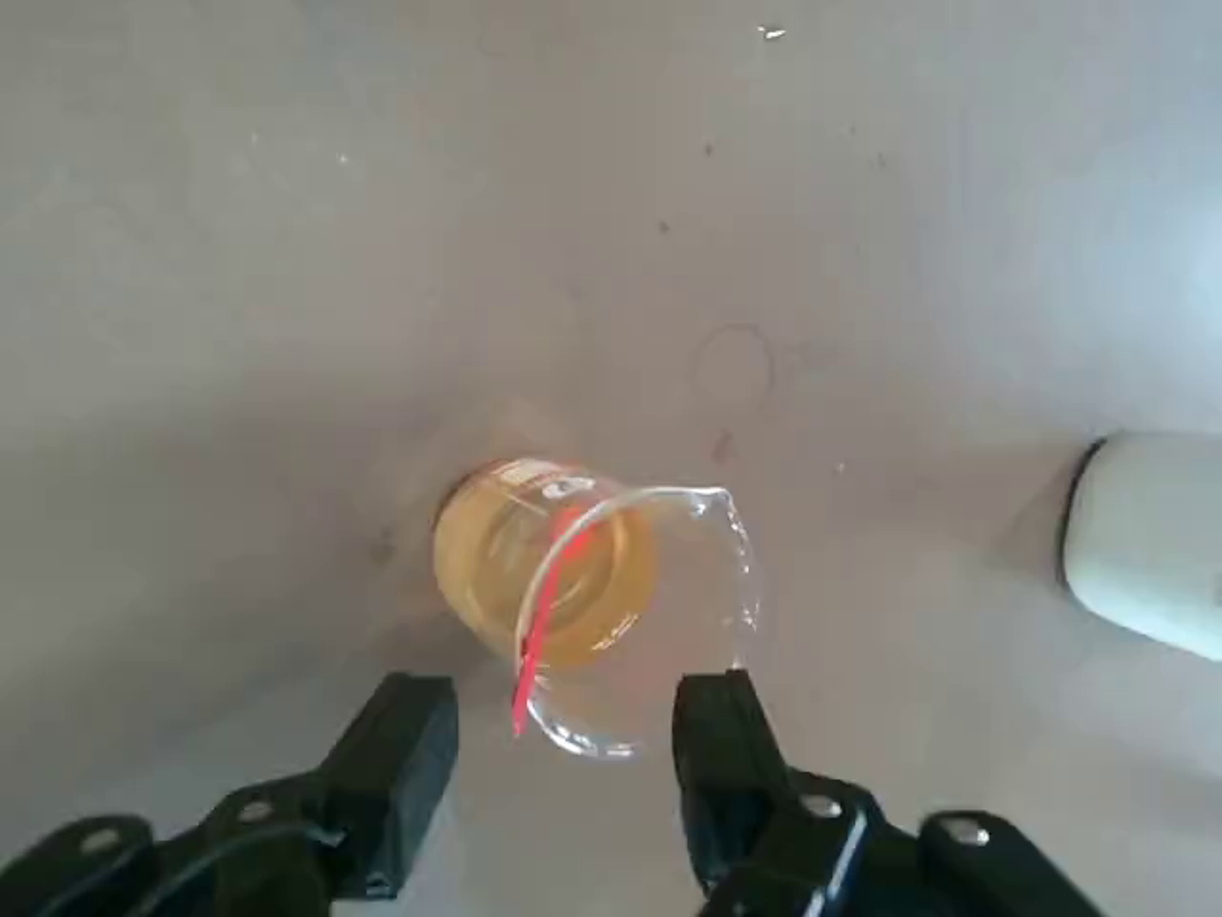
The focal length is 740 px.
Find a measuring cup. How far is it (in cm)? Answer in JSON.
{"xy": [604, 587], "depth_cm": 26.7}
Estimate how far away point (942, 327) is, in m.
0.378
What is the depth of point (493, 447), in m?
0.274
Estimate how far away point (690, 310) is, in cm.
30.5
